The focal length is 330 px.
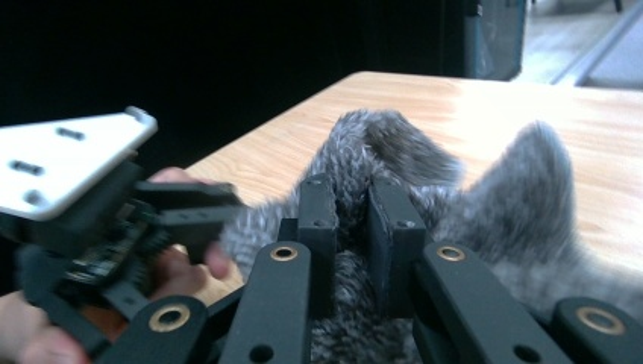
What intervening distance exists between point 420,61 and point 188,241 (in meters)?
1.390

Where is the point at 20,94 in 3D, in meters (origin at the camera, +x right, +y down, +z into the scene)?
(-0.646, -0.187, 0.706)

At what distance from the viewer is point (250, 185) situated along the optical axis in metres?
0.419

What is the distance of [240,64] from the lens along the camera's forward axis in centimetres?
109.4

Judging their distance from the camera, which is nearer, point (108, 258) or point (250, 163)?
point (108, 258)

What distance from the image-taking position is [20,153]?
0.119 metres

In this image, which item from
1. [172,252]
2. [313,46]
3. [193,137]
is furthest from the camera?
[313,46]

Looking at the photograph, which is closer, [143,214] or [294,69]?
[143,214]

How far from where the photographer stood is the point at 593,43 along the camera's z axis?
1968 millimetres

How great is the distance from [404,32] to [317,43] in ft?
1.172

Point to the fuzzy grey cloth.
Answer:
(486, 197)

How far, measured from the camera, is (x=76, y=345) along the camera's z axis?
13.0 cm

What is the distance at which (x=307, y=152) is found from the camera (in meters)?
0.453

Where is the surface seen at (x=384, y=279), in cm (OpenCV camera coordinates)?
(1.5, 2.3, 7.6)

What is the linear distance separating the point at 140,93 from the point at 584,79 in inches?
67.29

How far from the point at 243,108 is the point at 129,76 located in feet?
1.195

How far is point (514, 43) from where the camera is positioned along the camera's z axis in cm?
165.0

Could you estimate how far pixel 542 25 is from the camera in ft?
8.197
